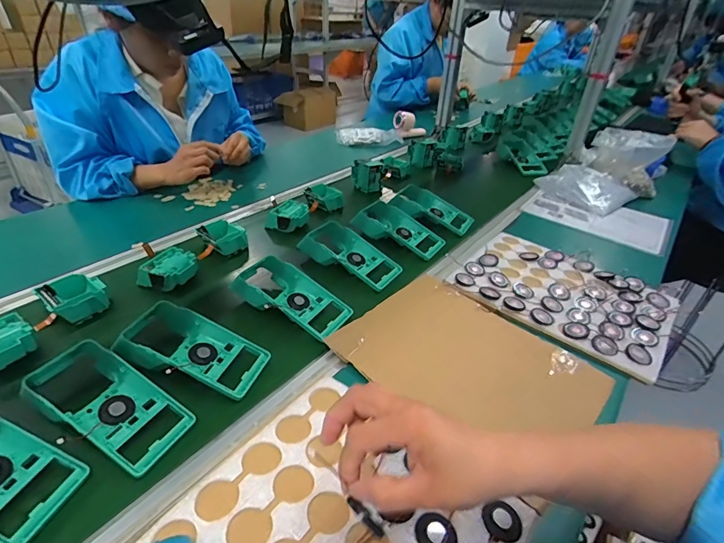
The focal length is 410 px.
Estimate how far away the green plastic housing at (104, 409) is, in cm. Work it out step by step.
Endpoints: (48, 361), (166, 452)
Physical span ≈ 16.6 cm
Span in pixels = √((166 - 48)² + (452 - 361)²) = 149 px
Depth = focal length · physical span / span in pixels = 410 · 16.6 / 149 = 45.7 cm
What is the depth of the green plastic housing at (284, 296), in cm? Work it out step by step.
Endpoints: (244, 270), (339, 329)
Physical span ≈ 17.2 cm
Span in pixels = √((339 - 244)² + (329 - 270)²) = 112 px
Depth = focal length · physical span / span in pixels = 410 · 17.2 / 112 = 63.0 cm
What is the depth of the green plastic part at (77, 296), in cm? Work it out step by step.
Endpoints: (46, 310), (106, 287)
Physical span ≈ 9.5 cm
Span in pixels = √((106 - 46)² + (310 - 287)²) = 64 px
Depth = focal length · physical span / span in pixels = 410 · 9.5 / 64 = 60.9 cm
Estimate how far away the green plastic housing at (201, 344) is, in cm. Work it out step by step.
Endpoints: (133, 321), (255, 382)
Physical span ≈ 17.4 cm
Span in pixels = √((255 - 133)² + (382 - 321)²) = 136 px
Depth = focal length · physical span / span in pixels = 410 · 17.4 / 136 = 52.5 cm
